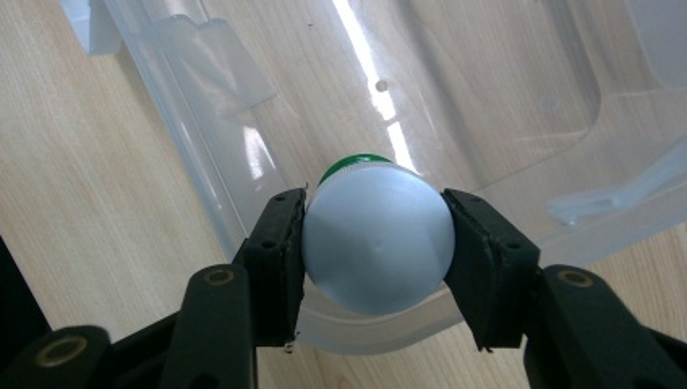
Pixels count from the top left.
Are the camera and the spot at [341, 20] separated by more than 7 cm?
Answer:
Yes.
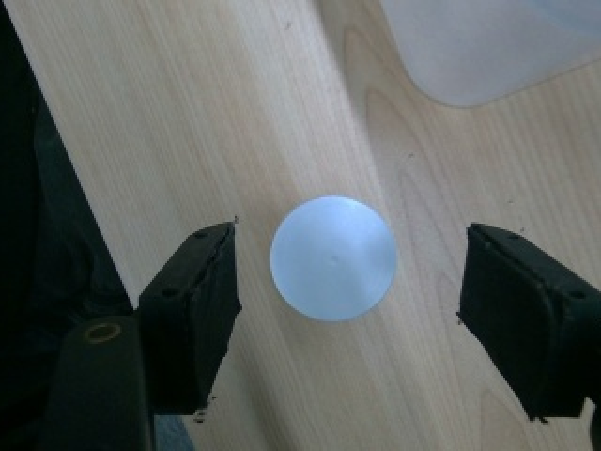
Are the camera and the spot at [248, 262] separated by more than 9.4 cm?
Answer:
Yes.
